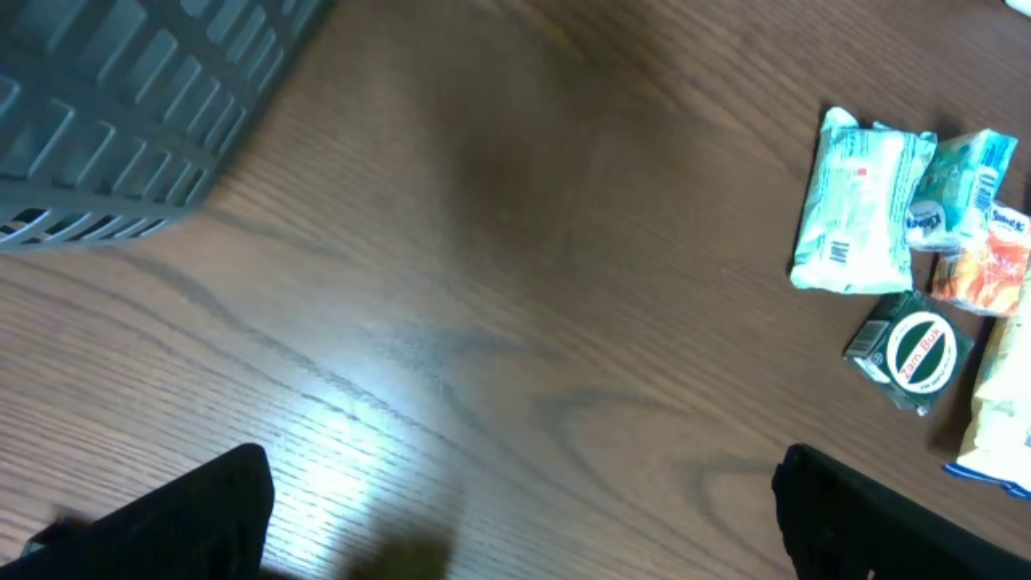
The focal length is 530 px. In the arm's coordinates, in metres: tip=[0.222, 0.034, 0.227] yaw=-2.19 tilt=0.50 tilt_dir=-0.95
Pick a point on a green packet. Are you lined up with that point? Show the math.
Green packet: pixel (907, 348)
Where the gripper would land: (451, 347)
Offset right in the image ≈ 0.308 m
Offset up in the image ≈ 0.001 m
Image right, in the arm's axes = (cos(yaw), sin(yaw)) = (cos(-2.19), sin(-2.19)) = (-0.580, -0.814)
Image up, in the arm's axes = (-sin(yaw), cos(yaw)) = (0.814, -0.580)
Move = offset right × image right + offset up × image up = 0.308 × (-0.580, -0.814) + 0.001 × (0.814, -0.580) = (-0.178, -0.251) m
New position = tip + move = (0.222, 0.034) + (-0.178, -0.251) = (0.044, -0.217) m
Distance to move = √((-0.178)² + (-0.251)²) = 0.308 m
Lined up (within 0.02 m)? 0.308 ≥ 0.02, so no
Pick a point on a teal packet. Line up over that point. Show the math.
Teal packet: pixel (957, 190)
Where the gripper would land: (451, 347)
Offset right in the image ≈ 0.317 m
Offset up in the image ≈ 0.105 m
Image right, in the arm's axes = (cos(yaw), sin(yaw)) = (cos(-2.19), sin(-2.19)) = (-0.580, -0.814)
Image up, in the arm's axes = (-sin(yaw), cos(yaw)) = (0.814, -0.580)
Move = offset right × image right + offset up × image up = 0.317 × (-0.580, -0.814) + 0.105 × (0.814, -0.580) = (-0.098, -0.319) m
New position = tip + move = (0.222, 0.034) + (-0.098, -0.319) = (0.124, -0.285) m
Distance to move = √((-0.098)² + (-0.319)²) = 0.334 m
Lined up before the move (within 0.02 m)? 0.334 ≥ 0.02, so no
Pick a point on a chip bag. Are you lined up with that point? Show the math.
Chip bag: pixel (872, 160)
Where the gripper would land: (451, 347)
Offset right in the image ≈ 0.268 m
Offset up in the image ≈ 0.125 m
Image right, in the arm's axes = (cos(yaw), sin(yaw)) = (cos(-2.19), sin(-2.19)) = (-0.580, -0.814)
Image up, in the arm's axes = (-sin(yaw), cos(yaw)) = (0.814, -0.580)
Move = offset right × image right + offset up × image up = 0.268 × (-0.580, -0.814) + 0.125 × (0.814, -0.580) = (-0.054, -0.291) m
New position = tip + move = (0.222, 0.034) + (-0.054, -0.291) = (0.168, -0.257) m
Distance to move = √((-0.054)² + (-0.291)²) = 0.296 m
Lined up (within 0.02 m)? 0.296 ≥ 0.02, so no
